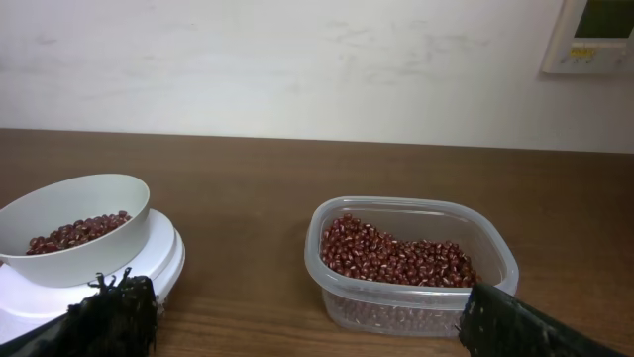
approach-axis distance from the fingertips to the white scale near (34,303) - 113mm
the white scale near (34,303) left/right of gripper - left
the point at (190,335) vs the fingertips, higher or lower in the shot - lower
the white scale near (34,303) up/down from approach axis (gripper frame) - 123mm down
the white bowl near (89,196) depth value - 325mm
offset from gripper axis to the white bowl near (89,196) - 231mm left, then 81mm down
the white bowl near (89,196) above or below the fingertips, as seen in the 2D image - above
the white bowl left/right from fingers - 231mm left
